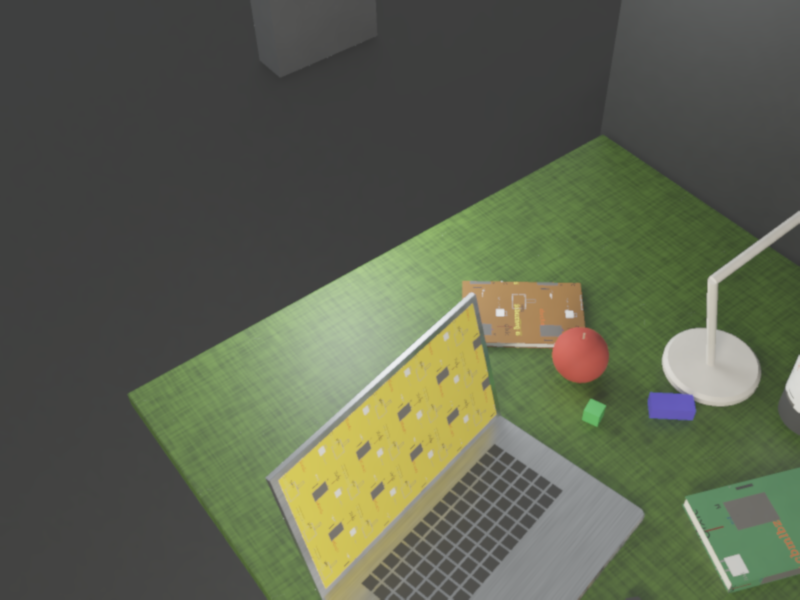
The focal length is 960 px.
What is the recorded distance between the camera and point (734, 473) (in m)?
1.26

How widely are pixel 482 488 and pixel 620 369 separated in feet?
0.96

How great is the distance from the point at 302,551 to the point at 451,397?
0.27m

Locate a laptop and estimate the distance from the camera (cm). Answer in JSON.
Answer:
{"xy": [444, 489], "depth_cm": 123.8}

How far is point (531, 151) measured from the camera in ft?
10.13

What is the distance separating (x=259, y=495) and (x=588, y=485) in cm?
42.9

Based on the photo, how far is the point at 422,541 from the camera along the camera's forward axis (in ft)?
3.90

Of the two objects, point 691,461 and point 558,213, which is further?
point 558,213

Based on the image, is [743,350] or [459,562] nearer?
[459,562]

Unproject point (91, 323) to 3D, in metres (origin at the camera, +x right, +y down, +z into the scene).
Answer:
(-0.850, 0.065, 2.634)

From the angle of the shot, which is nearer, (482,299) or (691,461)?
(691,461)

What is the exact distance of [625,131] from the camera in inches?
66.94

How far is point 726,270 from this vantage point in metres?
1.19

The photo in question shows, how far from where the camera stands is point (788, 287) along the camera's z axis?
58.17 inches

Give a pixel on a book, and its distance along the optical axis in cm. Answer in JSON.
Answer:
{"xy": [526, 311], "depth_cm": 144.4}

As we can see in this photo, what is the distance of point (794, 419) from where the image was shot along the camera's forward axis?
1285 millimetres

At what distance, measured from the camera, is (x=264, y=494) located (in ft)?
4.11

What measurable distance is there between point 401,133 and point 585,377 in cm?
197.2

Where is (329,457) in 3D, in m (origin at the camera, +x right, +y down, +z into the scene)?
(-0.079, 0.177, 1.072)
